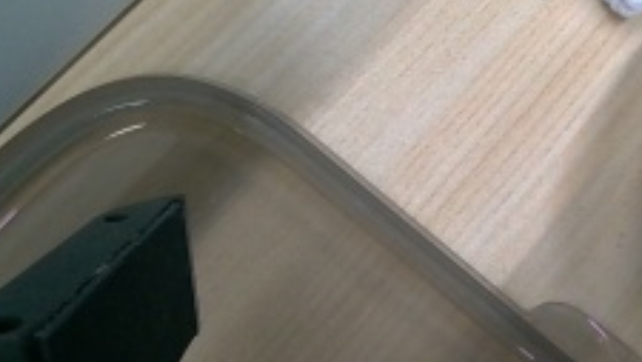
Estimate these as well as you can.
1. Find the distance between the spot at <515, 192> and the spot at <283, 272>. [centimetres]
5 centimeters
2. Need depth of the spot at <515, 192> from the camera. [centimetres]
13 centimeters
3. Camera-to-spot at <603, 275> range, in centimetres?
12 centimeters
4. What's the range from the camera to the spot at <449, 235>, in centimetres?
13 centimeters
5. distance from camera to the spot at <69, 129>, in centimetres?
13 centimeters
6. So how far away from us is the spot at <283, 272> in this picture, in centimetres?
12 centimeters
7. how far away is the spot at <69, 129> from the spot at <637, 152>
[centimetres]
12 centimeters
